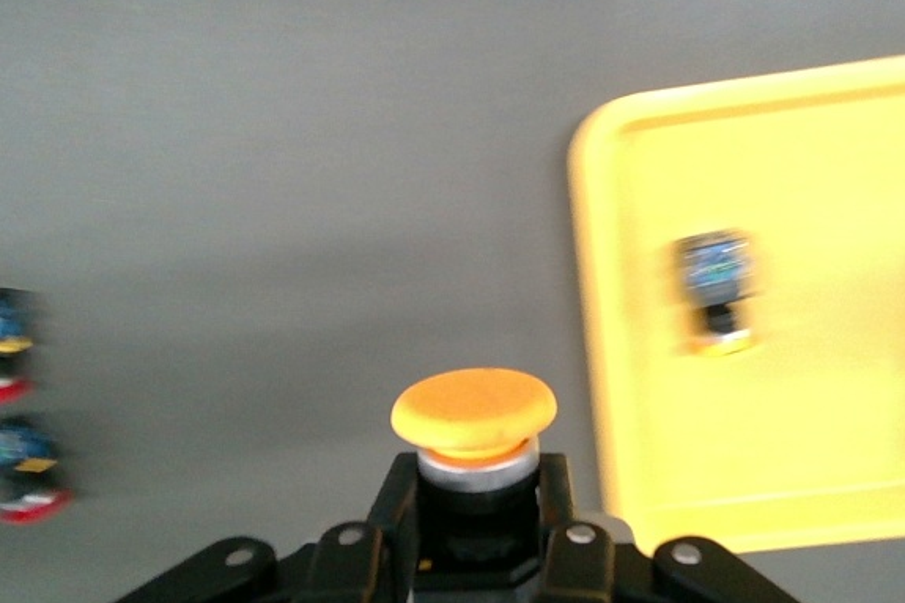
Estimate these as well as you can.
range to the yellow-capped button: 5 inches
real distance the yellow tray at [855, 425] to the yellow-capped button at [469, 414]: 16 inches
